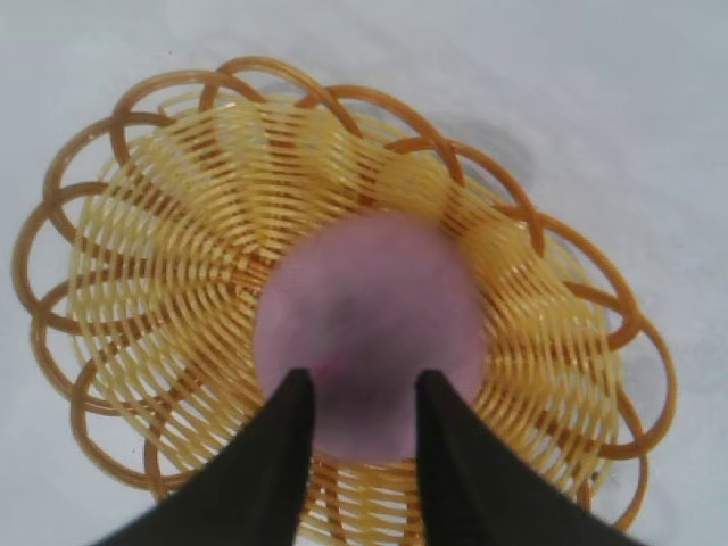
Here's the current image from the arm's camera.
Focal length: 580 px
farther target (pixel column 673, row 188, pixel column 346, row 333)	Pixel column 673, row 188
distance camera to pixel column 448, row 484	90 millimeters
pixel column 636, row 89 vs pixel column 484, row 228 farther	Pixel column 636, row 89
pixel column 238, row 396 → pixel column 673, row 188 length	142 millimeters
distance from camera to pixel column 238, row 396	170 millimeters
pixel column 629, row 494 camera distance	181 millimeters
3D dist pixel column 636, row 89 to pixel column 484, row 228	69 millimeters
